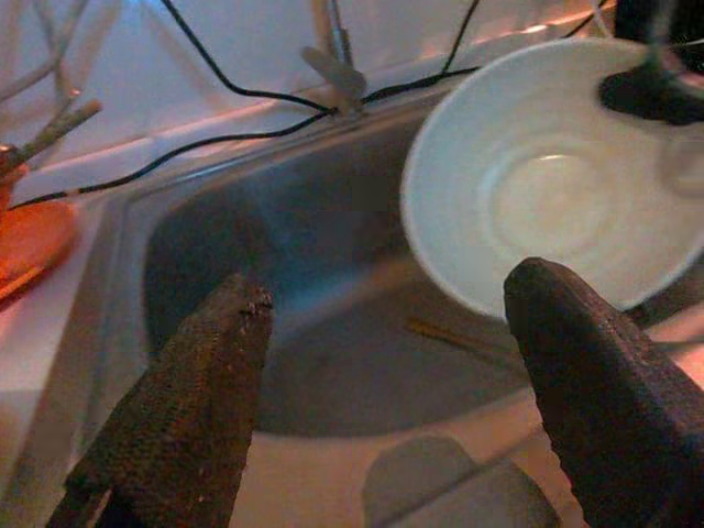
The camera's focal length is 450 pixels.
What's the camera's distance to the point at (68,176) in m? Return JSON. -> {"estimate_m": 0.443}
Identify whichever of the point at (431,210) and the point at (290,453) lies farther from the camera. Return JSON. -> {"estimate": "point at (431,210)"}
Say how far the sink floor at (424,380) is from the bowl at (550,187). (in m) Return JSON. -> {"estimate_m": 0.195}
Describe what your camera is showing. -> My two dark gripper fingers are over a metal sink, with a white bowl on the right, black cables running along the back and something orange on the left.
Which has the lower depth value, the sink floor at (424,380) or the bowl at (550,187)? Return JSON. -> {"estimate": "bowl"}
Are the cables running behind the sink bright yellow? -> No, the cables behind the sink are black.
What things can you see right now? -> Sink, white bowl, black cables, orange object, gripper fingers
